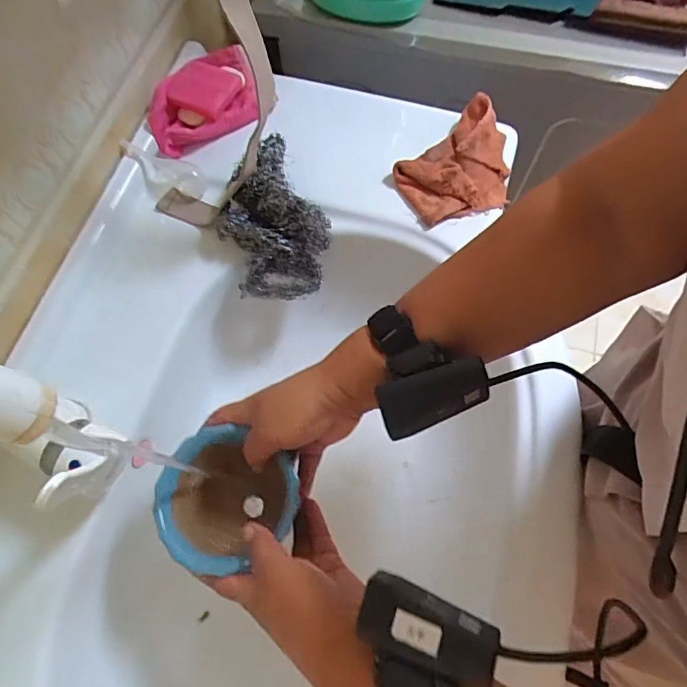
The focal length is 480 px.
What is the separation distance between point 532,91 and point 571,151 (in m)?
0.105

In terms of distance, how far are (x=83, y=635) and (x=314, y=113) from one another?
57.2 cm

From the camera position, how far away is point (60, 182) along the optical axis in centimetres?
43.8

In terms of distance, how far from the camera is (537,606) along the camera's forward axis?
1.309 feet

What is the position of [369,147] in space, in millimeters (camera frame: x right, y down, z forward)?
(34, -254, 617)

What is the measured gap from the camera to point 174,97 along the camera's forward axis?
1.670ft

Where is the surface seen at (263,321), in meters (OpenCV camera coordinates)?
(-0.094, -0.025, 0.559)

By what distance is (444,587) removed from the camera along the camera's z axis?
432mm

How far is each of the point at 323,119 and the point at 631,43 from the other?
367 mm

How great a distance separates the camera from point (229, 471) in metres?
0.415

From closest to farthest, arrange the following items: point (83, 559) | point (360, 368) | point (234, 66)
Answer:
point (360, 368), point (83, 559), point (234, 66)

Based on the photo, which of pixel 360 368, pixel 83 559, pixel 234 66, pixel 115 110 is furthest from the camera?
pixel 234 66

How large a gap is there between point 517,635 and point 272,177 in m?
0.459

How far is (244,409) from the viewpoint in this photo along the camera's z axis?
378mm

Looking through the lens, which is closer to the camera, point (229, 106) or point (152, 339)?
point (152, 339)

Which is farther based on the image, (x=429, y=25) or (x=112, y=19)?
(x=429, y=25)

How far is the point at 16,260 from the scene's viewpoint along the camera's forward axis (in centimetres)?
41.0

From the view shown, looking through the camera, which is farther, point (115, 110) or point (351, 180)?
point (351, 180)

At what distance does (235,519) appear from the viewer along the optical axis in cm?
41.1

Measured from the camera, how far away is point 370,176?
667 mm

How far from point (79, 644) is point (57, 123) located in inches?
17.63

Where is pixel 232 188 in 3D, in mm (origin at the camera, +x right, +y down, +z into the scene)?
(-109, -152, 468)

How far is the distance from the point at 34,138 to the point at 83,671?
1.461 feet
